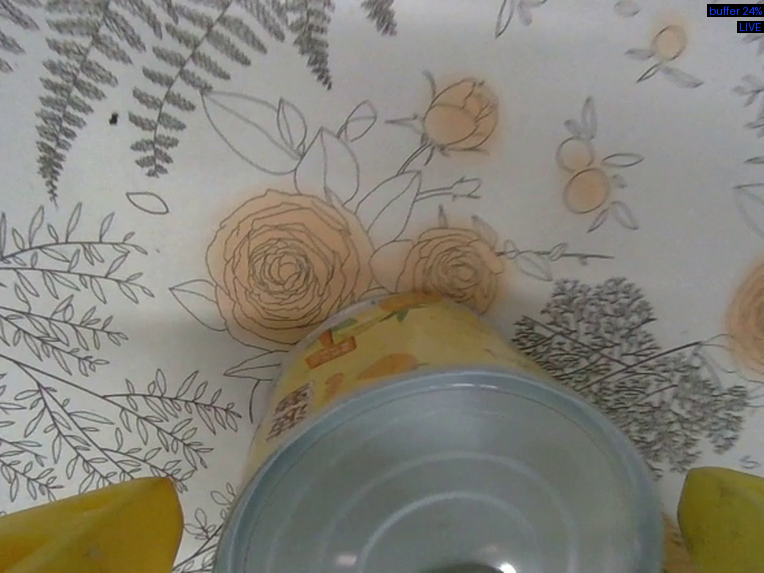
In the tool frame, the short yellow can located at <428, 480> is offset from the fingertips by 0.1 centimetres left, 1.5 centimetres up and 1.1 centimetres back.
